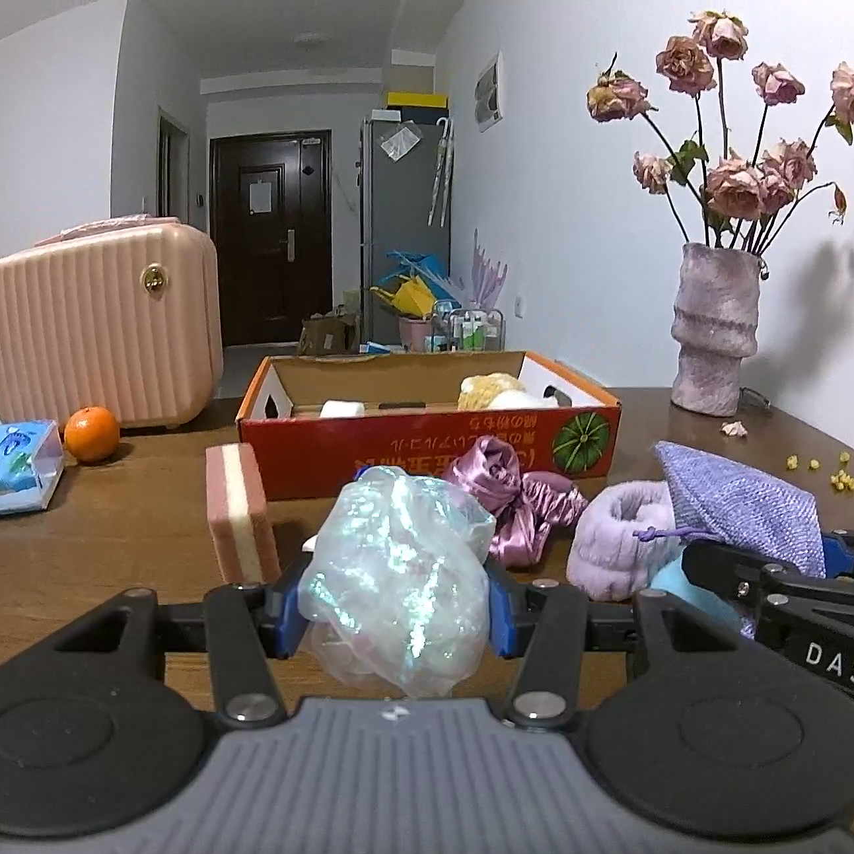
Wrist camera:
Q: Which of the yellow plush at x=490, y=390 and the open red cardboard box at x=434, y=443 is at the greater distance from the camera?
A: yellow plush
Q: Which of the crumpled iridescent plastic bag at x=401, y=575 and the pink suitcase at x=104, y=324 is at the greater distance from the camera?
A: pink suitcase
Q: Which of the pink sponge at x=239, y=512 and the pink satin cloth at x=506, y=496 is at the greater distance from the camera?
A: pink satin cloth
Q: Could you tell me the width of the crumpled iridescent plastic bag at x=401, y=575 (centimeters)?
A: 4.4
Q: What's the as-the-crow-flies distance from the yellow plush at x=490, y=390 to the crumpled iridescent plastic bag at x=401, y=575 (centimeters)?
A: 40.7
